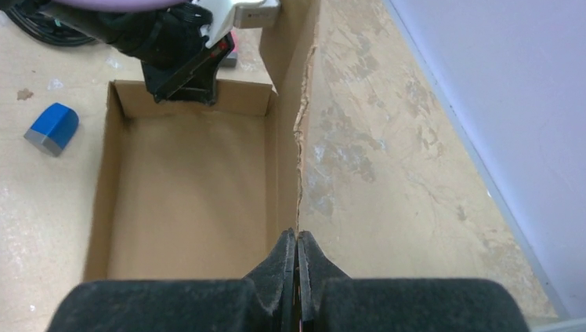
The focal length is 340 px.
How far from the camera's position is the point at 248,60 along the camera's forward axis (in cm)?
49.6

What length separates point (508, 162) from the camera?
0.53m

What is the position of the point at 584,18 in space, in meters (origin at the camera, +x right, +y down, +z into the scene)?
(0.341, -0.173, 0.385)

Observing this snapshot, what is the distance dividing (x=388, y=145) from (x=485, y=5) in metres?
0.24

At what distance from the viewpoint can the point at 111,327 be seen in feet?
0.10

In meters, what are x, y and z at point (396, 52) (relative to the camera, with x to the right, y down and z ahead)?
(0.175, -0.193, 0.571)

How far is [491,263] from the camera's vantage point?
0.49m

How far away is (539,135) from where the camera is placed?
474 millimetres

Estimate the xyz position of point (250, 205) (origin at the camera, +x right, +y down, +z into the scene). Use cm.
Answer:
(-5.4, 4.9, 43.2)

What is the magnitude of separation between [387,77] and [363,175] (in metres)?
0.18

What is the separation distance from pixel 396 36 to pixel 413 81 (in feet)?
0.29

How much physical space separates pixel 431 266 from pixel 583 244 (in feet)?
0.73

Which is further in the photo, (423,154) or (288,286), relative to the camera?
(423,154)

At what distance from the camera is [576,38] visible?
39.7 centimetres

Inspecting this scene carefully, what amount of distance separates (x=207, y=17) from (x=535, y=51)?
0.42 m

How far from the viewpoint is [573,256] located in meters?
0.48

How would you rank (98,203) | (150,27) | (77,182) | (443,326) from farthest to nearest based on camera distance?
(77,182) > (98,203) > (150,27) > (443,326)

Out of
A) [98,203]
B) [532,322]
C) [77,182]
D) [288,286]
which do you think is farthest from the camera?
[532,322]

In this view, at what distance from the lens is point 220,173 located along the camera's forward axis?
435 millimetres

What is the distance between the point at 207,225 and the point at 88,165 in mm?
154

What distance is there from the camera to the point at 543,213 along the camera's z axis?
0.51 metres

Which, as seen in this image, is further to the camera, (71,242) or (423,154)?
(423,154)
